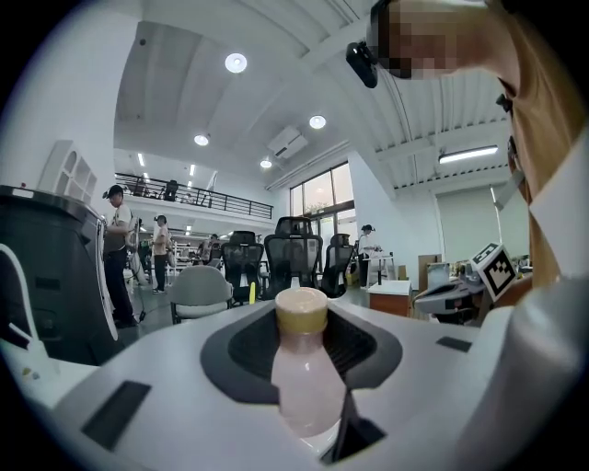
From this vantage point, how far off is pixel x=296, y=197, in metres?
Answer:
6.1 metres
Work out which of pixel x=314, y=122 and the tan cap at pixel x=301, y=311 is closer to the camera.
Answer:
the tan cap at pixel x=301, y=311
What is the true 3D distance from pixel x=338, y=271 to pixel x=314, y=122, in metres?
Answer:
4.1 metres
Pixel x=321, y=285 or pixel x=204, y=123: which one is farther away from the camera?
Answer:
pixel x=204, y=123
